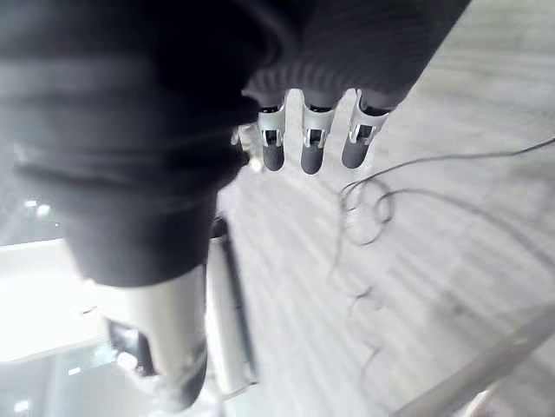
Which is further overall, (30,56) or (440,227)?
(440,227)

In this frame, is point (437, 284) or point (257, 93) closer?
point (257, 93)

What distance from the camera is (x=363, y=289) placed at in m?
0.860

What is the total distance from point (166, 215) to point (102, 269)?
1.00 inches

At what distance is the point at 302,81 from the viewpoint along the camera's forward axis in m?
0.078

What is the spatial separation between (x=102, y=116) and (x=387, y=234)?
2.714 ft

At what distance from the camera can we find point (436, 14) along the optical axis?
61 mm

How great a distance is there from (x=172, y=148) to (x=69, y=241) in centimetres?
3.8

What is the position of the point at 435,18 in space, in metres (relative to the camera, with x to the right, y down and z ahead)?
(0.040, -0.048, 0.062)

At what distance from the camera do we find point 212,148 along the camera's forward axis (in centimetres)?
6.2

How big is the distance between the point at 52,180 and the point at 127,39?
1.26 inches

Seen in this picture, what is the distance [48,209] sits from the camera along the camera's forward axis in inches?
2.30

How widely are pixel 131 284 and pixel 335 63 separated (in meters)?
0.083

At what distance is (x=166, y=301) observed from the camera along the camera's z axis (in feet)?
0.259

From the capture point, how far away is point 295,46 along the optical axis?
64mm

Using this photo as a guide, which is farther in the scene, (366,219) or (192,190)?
(366,219)

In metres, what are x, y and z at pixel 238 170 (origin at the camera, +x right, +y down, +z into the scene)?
(-0.009, -0.013, 0.074)

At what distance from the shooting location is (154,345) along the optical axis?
87 mm

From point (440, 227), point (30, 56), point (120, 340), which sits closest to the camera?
point (30, 56)

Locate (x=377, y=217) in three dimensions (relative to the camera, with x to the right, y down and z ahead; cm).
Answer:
(32.7, -0.3, 80.2)

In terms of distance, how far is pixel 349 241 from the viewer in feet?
2.938

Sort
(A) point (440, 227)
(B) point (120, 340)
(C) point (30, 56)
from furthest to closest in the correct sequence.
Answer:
(A) point (440, 227)
(B) point (120, 340)
(C) point (30, 56)

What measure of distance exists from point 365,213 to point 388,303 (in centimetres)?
28.2
